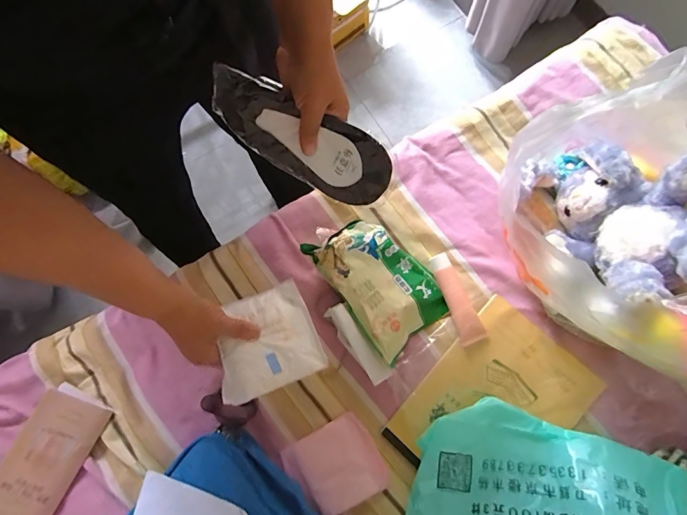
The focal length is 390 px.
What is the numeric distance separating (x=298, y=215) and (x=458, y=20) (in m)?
1.141

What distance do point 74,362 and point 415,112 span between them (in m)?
1.114

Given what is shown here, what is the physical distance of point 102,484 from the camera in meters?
0.529

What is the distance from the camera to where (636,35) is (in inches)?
26.50

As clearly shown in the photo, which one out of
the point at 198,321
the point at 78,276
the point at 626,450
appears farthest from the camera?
the point at 626,450

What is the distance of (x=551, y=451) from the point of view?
48.8 cm

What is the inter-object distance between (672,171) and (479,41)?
0.967 m

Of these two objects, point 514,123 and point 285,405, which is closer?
point 285,405

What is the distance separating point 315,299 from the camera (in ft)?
1.876

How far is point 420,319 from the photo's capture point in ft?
1.837

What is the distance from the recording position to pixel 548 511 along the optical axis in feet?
1.504

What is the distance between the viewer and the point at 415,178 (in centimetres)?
61.0

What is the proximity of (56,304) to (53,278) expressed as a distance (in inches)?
37.98

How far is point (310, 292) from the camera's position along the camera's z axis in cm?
57.5

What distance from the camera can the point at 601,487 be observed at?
0.439 metres

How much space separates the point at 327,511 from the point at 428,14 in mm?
1526

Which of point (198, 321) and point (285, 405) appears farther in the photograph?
point (285, 405)

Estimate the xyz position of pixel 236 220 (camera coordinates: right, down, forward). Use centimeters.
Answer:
(-34.3, -11.7, 124.1)

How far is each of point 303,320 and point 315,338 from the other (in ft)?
0.096

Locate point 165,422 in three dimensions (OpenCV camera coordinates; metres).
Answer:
(-0.247, 0.230, 0.540)

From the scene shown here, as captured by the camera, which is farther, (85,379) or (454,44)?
(454,44)

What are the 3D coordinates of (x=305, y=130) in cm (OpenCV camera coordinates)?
(-4.1, -13.8, 42.1)

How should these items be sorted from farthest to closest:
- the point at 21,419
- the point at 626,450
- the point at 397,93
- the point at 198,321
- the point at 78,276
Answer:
the point at 397,93
the point at 21,419
the point at 626,450
the point at 198,321
the point at 78,276
